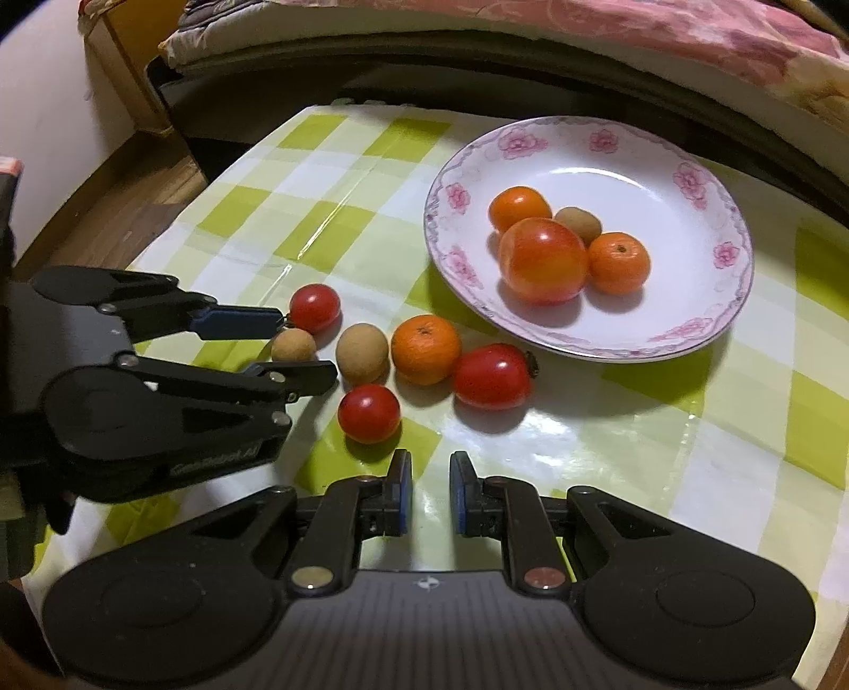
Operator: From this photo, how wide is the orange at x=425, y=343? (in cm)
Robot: approximately 3.2 cm
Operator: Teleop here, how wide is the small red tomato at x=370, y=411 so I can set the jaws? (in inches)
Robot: approximately 1.2 in
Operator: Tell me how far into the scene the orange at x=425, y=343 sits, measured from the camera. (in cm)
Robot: approximately 18.0 cm
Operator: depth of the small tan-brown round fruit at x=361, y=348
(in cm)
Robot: approximately 18.9 cm
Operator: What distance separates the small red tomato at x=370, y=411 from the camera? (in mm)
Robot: approximately 175 mm
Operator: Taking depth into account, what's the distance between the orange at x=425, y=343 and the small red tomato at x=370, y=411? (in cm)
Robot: approximately 4.0 cm
